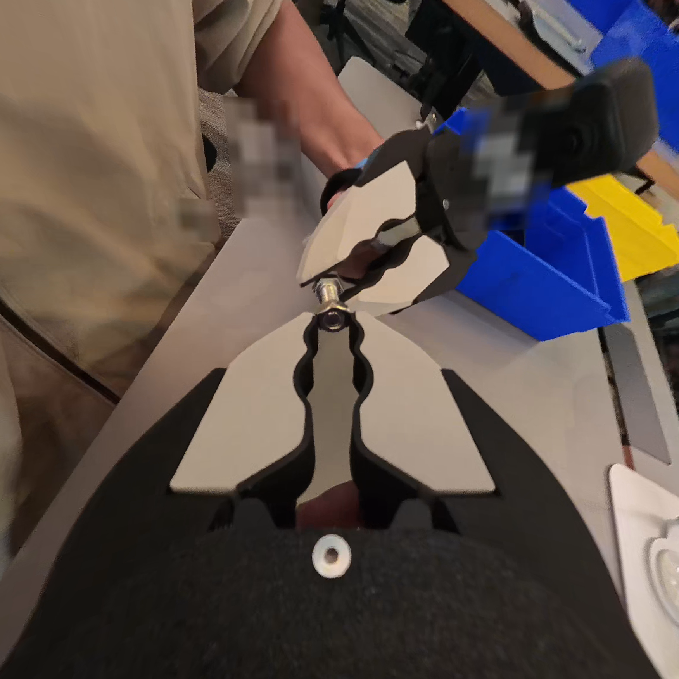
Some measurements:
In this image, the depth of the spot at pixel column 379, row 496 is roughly 7.2 centimetres.
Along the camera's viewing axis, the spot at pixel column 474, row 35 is 56.1 centimetres out.
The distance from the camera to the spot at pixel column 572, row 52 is 56.8 centimetres.
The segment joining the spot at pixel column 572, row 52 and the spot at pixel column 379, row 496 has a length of 84.7 centimetres.
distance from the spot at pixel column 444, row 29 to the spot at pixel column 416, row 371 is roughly 92.5 centimetres
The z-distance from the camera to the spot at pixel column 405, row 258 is 17.7 centimetres.
